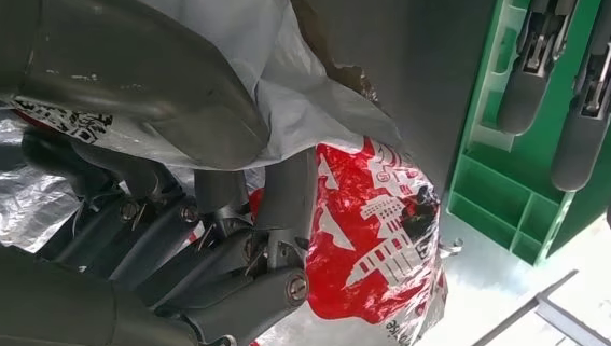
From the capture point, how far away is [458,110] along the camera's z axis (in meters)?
0.39

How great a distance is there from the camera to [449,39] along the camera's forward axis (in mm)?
334

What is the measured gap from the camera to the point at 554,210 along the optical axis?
1.230 feet

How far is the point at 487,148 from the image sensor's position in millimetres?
411

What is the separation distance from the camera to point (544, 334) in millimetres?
2359

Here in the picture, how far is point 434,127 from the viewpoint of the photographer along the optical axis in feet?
1.25

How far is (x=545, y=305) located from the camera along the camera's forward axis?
7.908 ft

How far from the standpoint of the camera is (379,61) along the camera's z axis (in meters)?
0.30

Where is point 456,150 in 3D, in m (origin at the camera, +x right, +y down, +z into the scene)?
(0.132, -0.020, 0.425)

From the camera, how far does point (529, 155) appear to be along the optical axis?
389 mm
